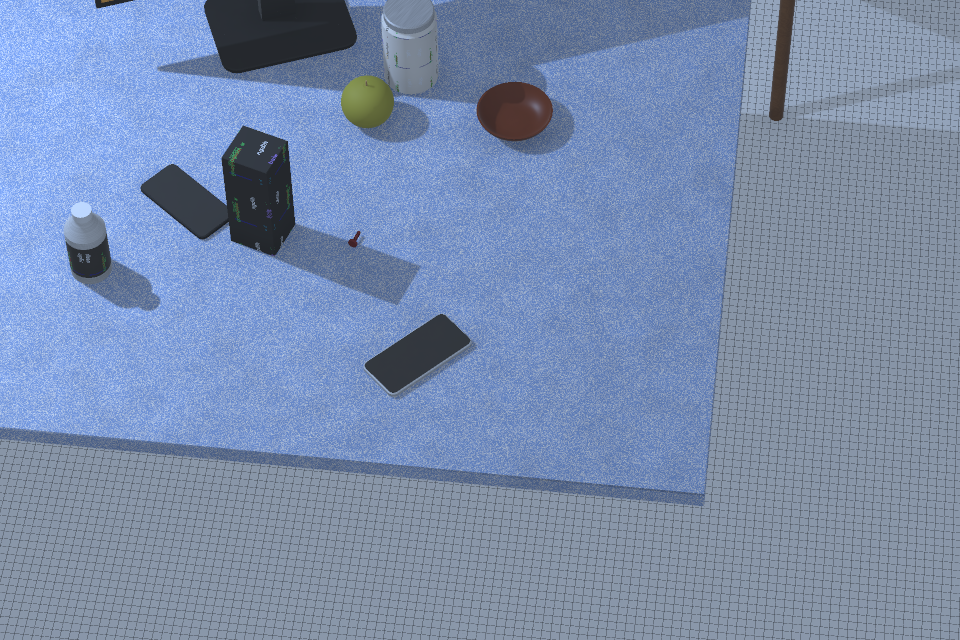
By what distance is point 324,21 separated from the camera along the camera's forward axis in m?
4.897

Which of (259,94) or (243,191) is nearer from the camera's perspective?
(243,191)

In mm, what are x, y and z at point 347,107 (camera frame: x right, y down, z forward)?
(-204, -327, 4729)

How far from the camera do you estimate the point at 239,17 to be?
193.09 inches

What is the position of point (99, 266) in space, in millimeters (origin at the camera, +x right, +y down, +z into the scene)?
(-566, -80, 4565)

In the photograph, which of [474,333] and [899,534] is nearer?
[474,333]

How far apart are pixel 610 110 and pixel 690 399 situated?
1.861ft

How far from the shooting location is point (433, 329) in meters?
4.521

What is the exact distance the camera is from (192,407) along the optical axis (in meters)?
4.449

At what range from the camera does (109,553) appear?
17.554 feet

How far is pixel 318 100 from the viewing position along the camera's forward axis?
15.775 feet

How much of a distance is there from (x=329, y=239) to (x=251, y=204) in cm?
15.5

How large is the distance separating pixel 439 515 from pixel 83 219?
1.143 m

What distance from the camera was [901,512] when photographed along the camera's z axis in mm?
5387

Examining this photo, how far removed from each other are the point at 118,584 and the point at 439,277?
1.053 m

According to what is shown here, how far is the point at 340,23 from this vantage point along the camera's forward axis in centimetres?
489.4

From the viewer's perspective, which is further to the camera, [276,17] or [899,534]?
[899,534]
